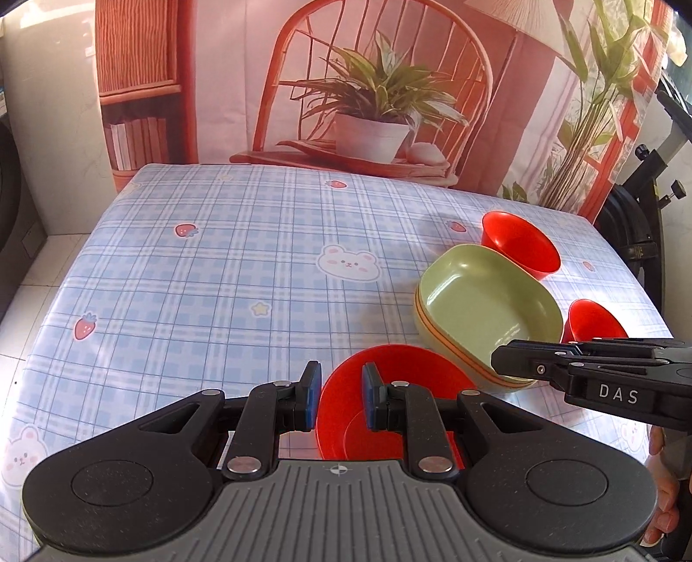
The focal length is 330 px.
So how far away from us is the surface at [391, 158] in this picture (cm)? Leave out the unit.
56.2
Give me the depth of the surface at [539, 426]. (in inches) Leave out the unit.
2.6
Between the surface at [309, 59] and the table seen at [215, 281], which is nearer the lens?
table seen at [215, 281]
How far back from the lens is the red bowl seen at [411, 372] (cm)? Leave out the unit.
21.6
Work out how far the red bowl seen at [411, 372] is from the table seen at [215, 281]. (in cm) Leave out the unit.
18.7
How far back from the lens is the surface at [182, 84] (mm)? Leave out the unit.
402
